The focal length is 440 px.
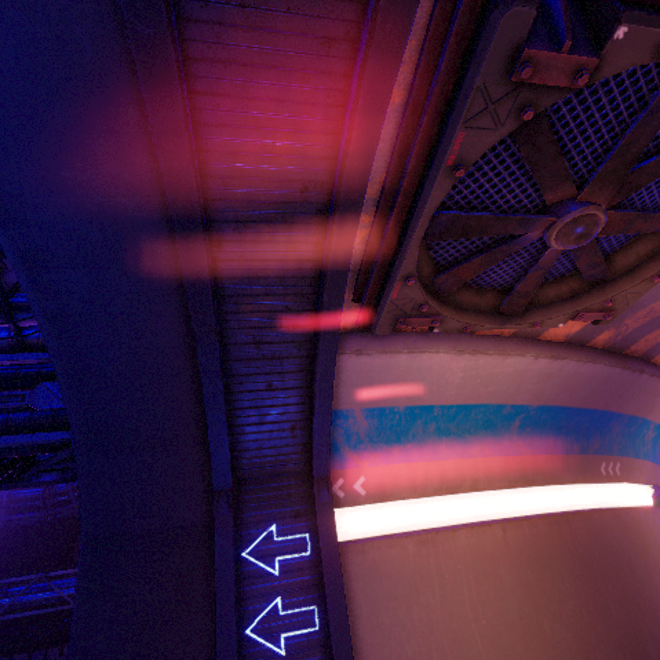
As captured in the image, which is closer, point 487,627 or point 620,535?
point 487,627

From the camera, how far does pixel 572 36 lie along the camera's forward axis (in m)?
4.39

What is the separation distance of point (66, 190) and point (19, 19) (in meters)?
2.08

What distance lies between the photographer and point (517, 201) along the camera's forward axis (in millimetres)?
6681

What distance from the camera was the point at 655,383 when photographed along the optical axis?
1325 cm

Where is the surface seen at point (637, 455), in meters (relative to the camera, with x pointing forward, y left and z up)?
(15.25, -11.44, -4.68)

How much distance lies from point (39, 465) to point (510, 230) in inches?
474

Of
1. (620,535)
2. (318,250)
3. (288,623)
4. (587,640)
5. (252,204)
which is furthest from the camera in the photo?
(620,535)

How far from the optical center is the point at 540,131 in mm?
5497

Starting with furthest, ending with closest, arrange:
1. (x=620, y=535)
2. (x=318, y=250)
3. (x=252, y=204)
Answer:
(x=620, y=535) > (x=318, y=250) > (x=252, y=204)

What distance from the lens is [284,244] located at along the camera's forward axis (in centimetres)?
695

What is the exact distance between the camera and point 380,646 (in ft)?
29.3

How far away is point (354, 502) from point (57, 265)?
7.58 meters

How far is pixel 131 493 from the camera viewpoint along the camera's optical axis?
30.1ft

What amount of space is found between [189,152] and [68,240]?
9.84 ft

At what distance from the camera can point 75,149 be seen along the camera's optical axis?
19.6 feet

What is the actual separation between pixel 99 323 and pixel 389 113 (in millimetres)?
5926

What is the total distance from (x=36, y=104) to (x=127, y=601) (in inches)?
328

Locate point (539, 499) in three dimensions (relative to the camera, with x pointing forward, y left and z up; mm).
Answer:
(12502, -6336, -5130)

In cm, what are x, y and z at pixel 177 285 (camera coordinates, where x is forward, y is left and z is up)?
(789, 259, 72)

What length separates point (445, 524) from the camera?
11124 mm

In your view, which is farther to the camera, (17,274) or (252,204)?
(17,274)

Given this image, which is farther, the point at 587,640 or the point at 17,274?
the point at 587,640
